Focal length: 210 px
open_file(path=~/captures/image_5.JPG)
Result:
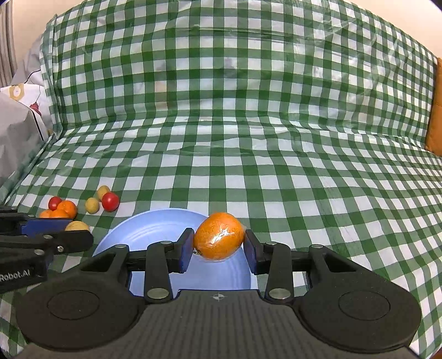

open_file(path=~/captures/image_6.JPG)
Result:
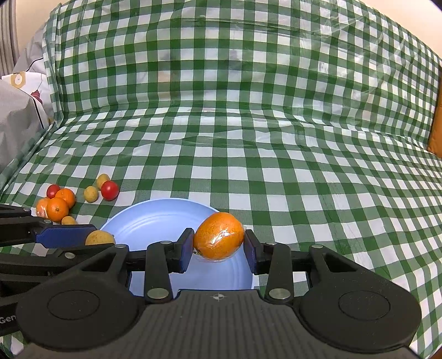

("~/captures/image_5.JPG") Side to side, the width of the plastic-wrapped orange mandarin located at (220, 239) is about 3.5 centimetres.
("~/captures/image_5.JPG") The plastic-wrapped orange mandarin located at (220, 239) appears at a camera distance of 13.2 centimetres.
